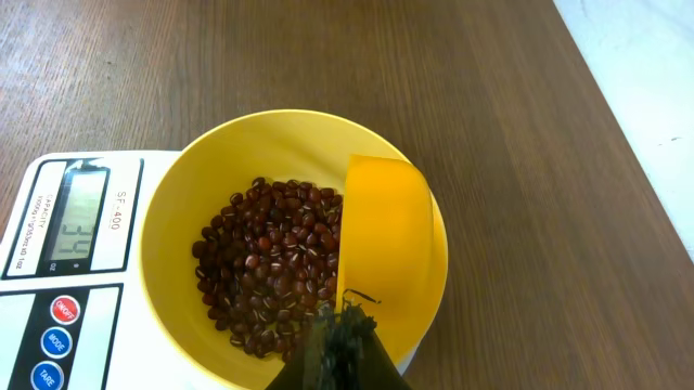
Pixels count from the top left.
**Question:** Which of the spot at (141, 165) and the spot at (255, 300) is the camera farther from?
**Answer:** The spot at (141, 165)

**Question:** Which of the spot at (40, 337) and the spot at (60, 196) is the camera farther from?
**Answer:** The spot at (60, 196)

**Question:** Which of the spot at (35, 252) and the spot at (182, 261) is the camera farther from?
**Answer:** The spot at (35, 252)

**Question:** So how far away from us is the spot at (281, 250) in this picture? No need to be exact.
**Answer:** 17 centimeters

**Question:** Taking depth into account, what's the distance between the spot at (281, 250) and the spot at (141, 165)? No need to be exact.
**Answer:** 10 centimeters

